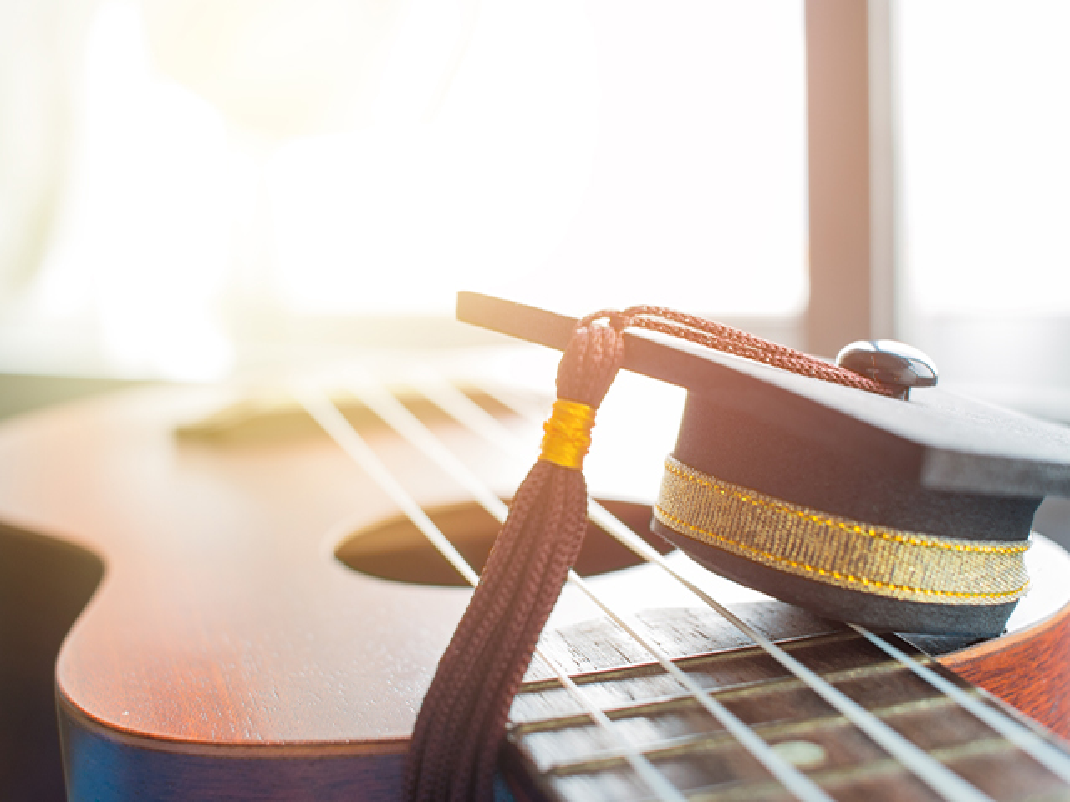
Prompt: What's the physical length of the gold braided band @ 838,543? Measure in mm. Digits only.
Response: 38

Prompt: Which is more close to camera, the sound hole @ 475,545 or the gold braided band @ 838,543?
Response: gold braided band

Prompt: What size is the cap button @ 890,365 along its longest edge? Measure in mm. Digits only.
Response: 11

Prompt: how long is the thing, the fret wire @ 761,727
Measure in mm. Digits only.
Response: 42

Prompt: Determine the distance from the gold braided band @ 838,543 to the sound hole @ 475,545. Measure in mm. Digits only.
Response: 120

